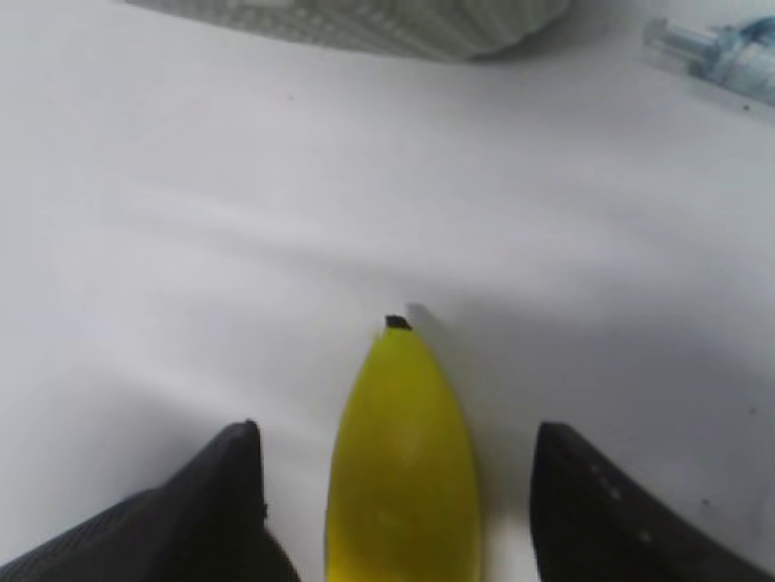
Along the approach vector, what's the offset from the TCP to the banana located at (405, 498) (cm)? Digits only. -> 0.8
